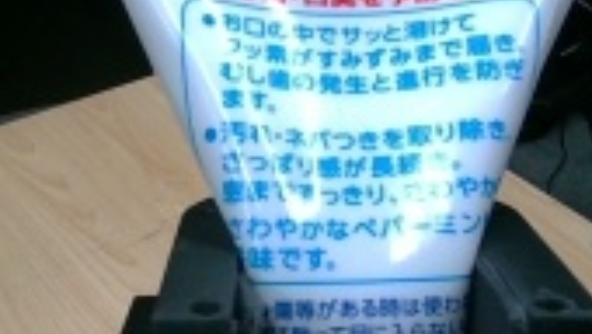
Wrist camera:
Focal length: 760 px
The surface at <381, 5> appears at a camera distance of 84 mm.
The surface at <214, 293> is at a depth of 76 mm.
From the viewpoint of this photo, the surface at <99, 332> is 379 mm away.
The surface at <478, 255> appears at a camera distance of 86 mm.
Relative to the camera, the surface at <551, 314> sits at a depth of 73 mm.
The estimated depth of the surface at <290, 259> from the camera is 83 mm.
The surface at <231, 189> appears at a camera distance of 84 mm.
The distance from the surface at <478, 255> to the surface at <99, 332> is 325 mm.
